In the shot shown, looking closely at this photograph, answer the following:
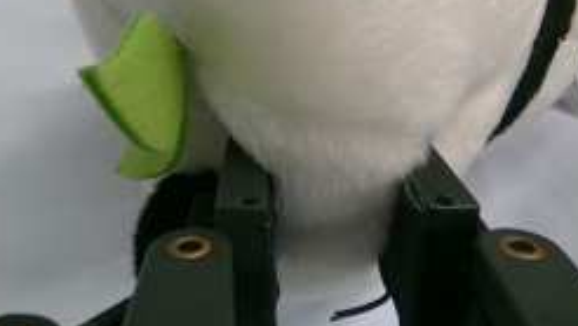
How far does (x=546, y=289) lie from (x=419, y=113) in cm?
3.3

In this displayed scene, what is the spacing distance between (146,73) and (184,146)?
0.022 meters

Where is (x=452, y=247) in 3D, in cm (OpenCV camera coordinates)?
(2.5, 1.3, 7.8)

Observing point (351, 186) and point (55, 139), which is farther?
point (55, 139)

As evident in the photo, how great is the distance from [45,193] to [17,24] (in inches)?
2.67

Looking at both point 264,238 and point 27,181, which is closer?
point 264,238

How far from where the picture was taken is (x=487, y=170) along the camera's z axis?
0.302 m

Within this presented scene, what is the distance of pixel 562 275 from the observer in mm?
66

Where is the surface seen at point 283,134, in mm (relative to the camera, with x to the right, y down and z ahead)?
(-1, -5, 86)

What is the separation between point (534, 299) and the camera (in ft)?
0.203

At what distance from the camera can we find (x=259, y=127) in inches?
3.44

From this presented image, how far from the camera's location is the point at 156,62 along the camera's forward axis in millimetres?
82

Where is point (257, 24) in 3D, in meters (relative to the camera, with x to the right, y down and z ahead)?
(-0.005, -0.021, 0.077)

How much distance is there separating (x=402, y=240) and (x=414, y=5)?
3.8 cm

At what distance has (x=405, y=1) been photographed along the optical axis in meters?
0.075

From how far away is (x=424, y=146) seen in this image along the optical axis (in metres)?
0.091

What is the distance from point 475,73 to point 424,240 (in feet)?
0.107

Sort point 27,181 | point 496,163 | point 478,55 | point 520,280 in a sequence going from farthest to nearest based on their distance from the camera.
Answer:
point 496,163 > point 27,181 > point 478,55 > point 520,280

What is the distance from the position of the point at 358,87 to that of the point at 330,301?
13.7 cm

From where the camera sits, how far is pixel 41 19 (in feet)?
0.616

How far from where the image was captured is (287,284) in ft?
0.341

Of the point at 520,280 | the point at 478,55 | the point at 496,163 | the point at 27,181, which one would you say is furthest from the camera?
the point at 496,163

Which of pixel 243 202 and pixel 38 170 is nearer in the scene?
pixel 243 202
